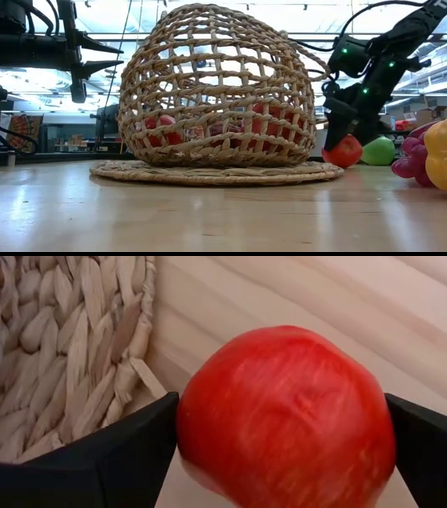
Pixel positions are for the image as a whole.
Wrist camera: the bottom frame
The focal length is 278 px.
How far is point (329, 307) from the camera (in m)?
0.146
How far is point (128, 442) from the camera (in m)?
0.068
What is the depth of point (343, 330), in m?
0.143
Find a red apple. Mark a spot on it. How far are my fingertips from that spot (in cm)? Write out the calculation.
Where the fingertips would meet: pixel (282, 403), depth ≈ 10.9 cm
Red apple: pixel (283, 413), depth ≈ 7.4 cm
Forward = object depth - fingertip depth = 7.4 - 10.9 = -3.5 cm
Right of the fingertips ≈ -0.3 cm
Down from the fingertips ≈ -0.3 cm
Straight-line distance = √(forward² + right² + down²) = √((-3.5)² + (-0.3)² + (-0.3)²) = 3.5 cm
